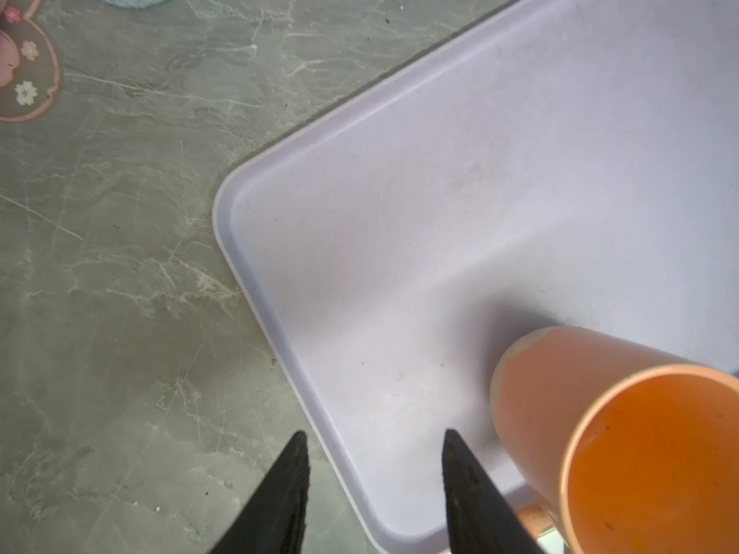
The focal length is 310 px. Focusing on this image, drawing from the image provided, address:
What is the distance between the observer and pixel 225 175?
211mm

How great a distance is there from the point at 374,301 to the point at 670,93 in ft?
0.751

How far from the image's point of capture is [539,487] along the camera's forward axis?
0.134m

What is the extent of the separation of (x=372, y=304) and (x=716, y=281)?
0.746 feet

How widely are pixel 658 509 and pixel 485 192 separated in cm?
17.6

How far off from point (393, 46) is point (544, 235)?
153mm

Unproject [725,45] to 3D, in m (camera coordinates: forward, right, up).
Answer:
(0.191, 0.227, 0.138)

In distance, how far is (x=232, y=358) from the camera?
0.218 meters

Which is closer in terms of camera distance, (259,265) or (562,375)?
(562,375)

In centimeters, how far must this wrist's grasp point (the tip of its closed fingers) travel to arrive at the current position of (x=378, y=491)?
14.9

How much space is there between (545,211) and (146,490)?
12.98 inches

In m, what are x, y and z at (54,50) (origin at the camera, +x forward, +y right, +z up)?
(0.210, -0.211, 0.143)

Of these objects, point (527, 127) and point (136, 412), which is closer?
point (527, 127)

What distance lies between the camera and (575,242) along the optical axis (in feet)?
0.664

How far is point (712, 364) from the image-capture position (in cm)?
20.3

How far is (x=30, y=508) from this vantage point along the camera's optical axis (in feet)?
0.754

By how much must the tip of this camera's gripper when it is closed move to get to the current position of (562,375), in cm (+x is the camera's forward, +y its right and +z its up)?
(4.0, 8.3, 0.9)

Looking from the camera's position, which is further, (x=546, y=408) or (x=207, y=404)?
(x=207, y=404)

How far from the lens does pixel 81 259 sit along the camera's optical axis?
8.58 inches

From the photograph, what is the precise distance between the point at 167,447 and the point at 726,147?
0.419 m

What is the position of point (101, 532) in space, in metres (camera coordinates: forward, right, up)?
(0.229, -0.190, -0.170)

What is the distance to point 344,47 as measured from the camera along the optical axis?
20.3cm

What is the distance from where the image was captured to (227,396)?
219 millimetres

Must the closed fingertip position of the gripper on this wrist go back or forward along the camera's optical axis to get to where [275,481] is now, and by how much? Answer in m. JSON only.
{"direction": "back", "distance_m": 0.020}

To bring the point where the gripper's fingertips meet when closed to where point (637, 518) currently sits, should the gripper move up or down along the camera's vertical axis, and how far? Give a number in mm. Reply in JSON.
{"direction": "down", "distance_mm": 59}
